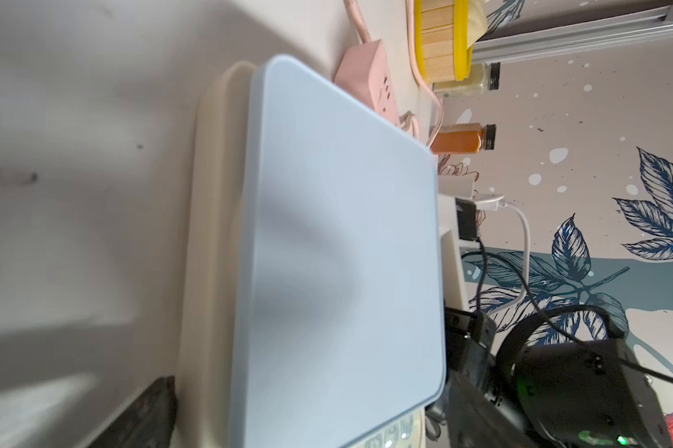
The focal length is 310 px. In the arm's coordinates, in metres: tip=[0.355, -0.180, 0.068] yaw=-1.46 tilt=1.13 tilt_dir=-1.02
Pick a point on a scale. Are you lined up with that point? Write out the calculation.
Scale: at (224, 341)
Where the gripper would land if lowered vertically: (302, 389)
Error right in the picture ≈ -0.014 m
Error up in the picture ≈ 0.017 m
Picture right, in the arm's axes = (cos(yaw), sin(yaw)) = (cos(-1.46), sin(-1.46)) = (0.111, -0.994)
Picture up, in the arm's axes = (-sin(yaw), cos(yaw)) = (0.994, 0.111)
Move = error right · picture right + error up · picture up = -0.014 · (0.111, -0.994) + 0.017 · (0.994, 0.111) = (0.015, 0.016) m
Goal = tip + move = (0.355, -0.180) + (0.015, 0.016) = (0.370, -0.164) m
Length of the move = √(0.015² + 0.016²) = 0.022 m
Lined up (within 0.02 m)? 0.022 ≥ 0.02, so no
